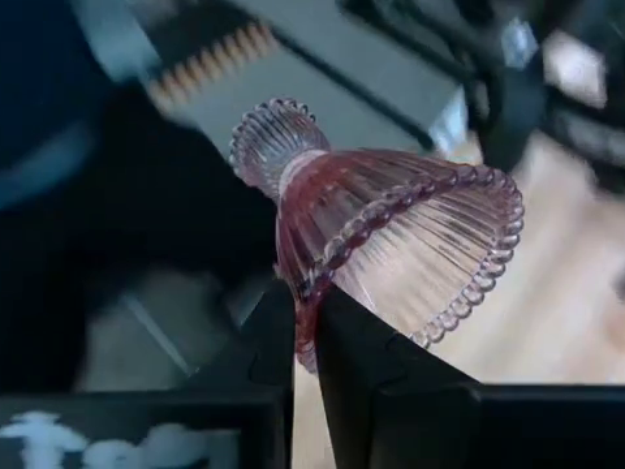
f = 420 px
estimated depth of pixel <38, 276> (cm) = 59.4
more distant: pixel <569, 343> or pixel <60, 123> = pixel <60, 123>
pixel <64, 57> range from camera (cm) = 59.1
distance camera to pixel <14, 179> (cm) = 60.0
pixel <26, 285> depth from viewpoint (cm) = 58.2
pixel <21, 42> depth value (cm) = 54.0
